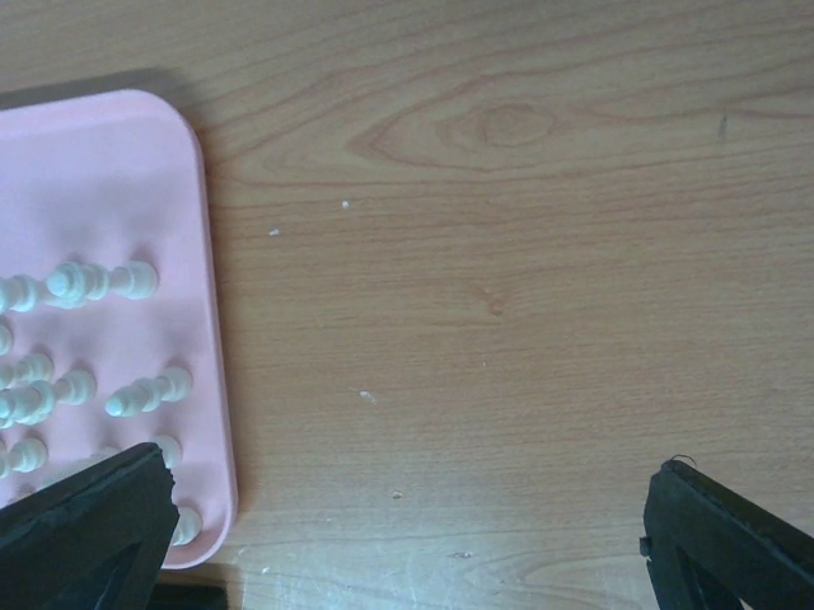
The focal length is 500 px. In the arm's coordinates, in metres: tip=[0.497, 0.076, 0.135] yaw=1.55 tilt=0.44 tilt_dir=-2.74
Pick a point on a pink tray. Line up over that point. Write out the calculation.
Pink tray: pixel (103, 170)
Spot straight below the gripper: (467, 369)
Gap right in the picture ≈ -0.176 m
Gap up in the picture ≈ 0.089 m
Picture right, in the arm's axes = (cos(yaw), sin(yaw)) = (cos(1.55), sin(1.55)) = (0.021, 1.000)
Picture up, in the arm's axes = (-sin(yaw), cos(yaw)) = (-1.000, 0.021)
Move = gap right × picture right + gap up × picture up = -0.176 × (0.021, 1.000) + 0.089 × (-1.000, 0.021) = (-0.093, -0.174) m
Goal = tip + move = (0.497, 0.076) + (-0.093, -0.174) = (0.404, -0.098) m
Length of the move = √((-0.093)² + (-0.174)²) = 0.197 m
Lined up already (within 0.02 m)? 0.197 ≥ 0.02, so no
